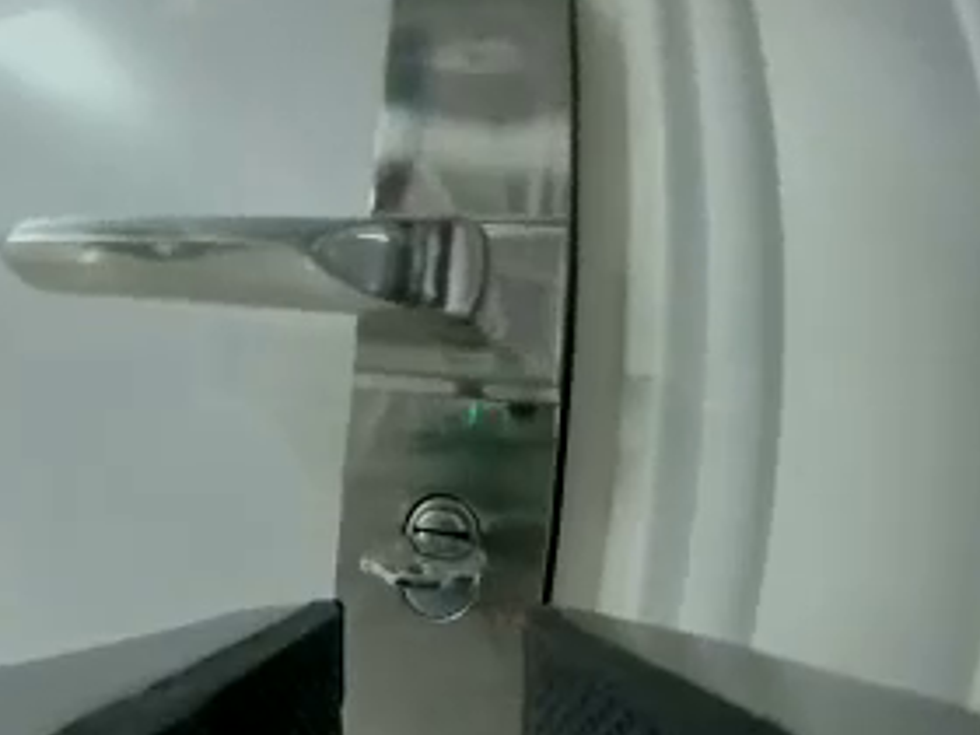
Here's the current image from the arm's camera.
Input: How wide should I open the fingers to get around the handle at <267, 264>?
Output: 20 mm
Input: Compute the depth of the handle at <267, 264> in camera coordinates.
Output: 110 mm
